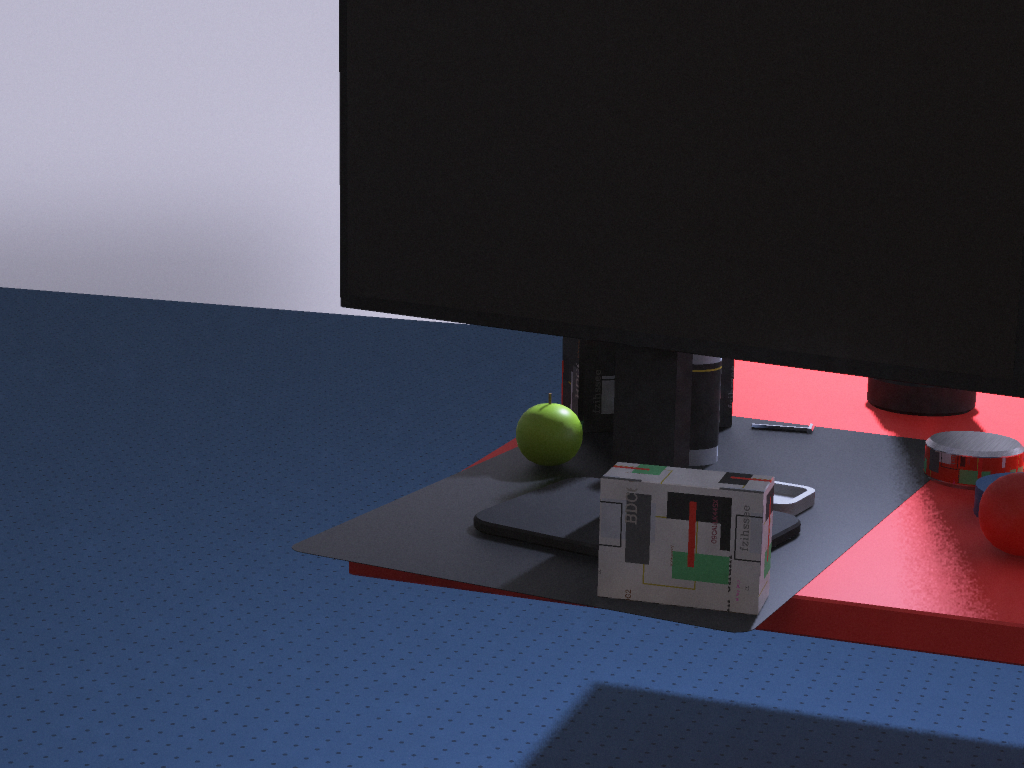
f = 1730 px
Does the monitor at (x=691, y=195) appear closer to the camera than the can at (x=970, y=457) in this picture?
Yes.
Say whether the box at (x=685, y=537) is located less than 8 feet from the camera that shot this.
Yes.
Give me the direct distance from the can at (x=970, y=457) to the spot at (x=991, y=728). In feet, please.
Roughly 4.6 feet.
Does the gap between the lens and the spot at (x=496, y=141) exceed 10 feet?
No.
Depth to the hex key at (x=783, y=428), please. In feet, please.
Roughly 5.6 feet.
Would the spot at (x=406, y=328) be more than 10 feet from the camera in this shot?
Yes.
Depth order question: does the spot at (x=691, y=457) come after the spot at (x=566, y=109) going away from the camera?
Yes.
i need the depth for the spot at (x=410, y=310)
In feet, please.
Roughly 4.8 feet.
